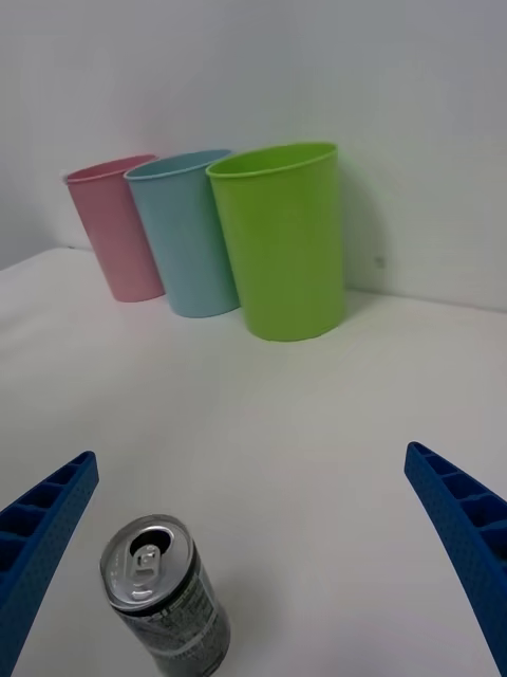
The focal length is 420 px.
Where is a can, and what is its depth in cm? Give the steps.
Pixel: (163, 602)
Edges: (122, 620), (209, 581)
Size in the image = √((209 - 122)² + (620 - 581)²) = 95 px
True size ≈ 5.1 cm
Depth = focal length · true size / size in the image = 420 · 5.1 / 95 = 22.5 cm
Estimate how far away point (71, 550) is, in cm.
35.2
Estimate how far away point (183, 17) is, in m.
0.58
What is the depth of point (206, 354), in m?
0.57
